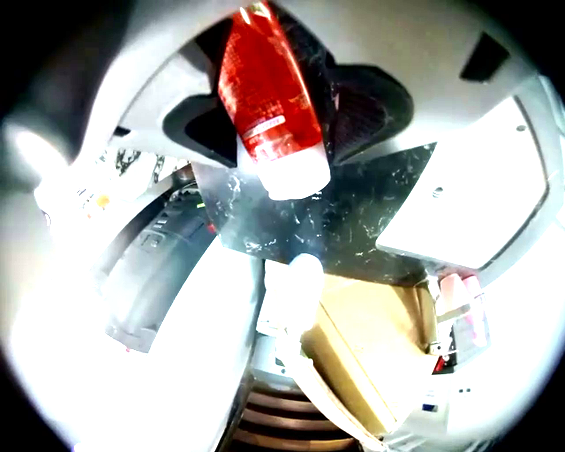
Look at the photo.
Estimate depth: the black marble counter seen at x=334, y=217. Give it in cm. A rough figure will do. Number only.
17
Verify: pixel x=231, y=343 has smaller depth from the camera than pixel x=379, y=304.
no
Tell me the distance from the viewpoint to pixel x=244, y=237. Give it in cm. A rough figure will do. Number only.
25
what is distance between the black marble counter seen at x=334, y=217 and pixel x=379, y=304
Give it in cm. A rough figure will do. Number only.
23
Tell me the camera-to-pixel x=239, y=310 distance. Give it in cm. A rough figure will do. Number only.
84
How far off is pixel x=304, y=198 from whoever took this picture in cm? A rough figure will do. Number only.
16
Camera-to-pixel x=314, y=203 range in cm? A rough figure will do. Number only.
16
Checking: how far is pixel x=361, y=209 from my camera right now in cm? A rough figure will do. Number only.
15
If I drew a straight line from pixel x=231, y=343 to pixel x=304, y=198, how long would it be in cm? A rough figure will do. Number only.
115
